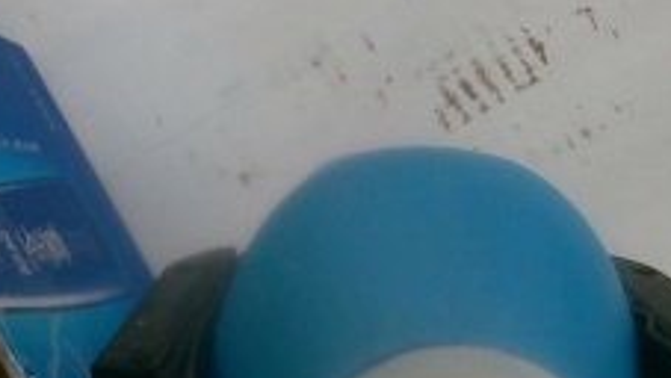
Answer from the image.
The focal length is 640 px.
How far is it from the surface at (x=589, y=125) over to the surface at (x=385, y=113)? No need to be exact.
5 in

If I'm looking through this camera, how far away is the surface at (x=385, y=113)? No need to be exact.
15 in

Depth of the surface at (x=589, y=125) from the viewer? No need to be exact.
15 in

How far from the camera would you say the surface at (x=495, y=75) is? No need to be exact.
15 in

